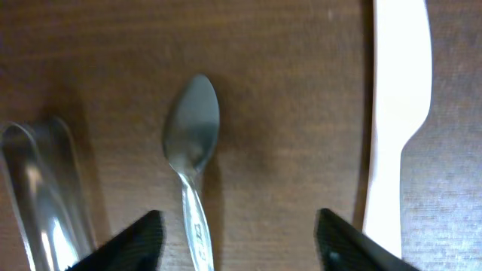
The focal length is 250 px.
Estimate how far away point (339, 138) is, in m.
0.113
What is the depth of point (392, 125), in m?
0.108
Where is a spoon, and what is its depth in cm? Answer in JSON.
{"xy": [191, 127], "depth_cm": 11.9}
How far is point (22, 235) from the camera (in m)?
0.144
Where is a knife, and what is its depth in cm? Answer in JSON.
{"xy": [402, 90], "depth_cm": 10.5}
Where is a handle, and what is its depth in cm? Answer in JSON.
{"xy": [194, 217], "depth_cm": 12.9}
